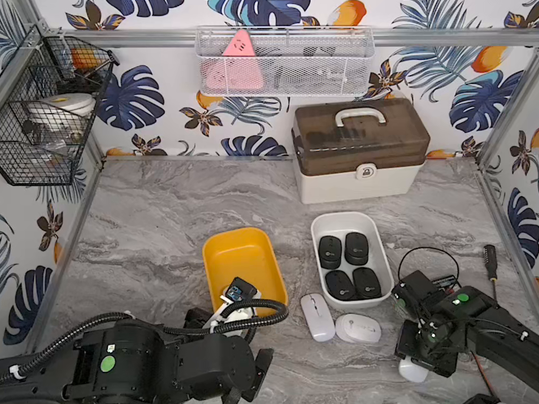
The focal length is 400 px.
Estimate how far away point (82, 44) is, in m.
0.943
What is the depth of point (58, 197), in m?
1.060
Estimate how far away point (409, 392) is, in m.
0.821
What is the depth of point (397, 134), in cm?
101.3
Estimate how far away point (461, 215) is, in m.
1.103
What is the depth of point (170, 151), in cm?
126.1
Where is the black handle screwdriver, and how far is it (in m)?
(491, 250), 1.004 m
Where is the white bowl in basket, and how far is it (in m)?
(62, 109), 0.810 m
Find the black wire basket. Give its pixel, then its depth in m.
(37, 121), 0.820 m
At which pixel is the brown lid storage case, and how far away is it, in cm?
(359, 149), 95.8 cm
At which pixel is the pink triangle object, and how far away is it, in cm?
(235, 68), 89.1 cm
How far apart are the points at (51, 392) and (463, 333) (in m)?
0.519
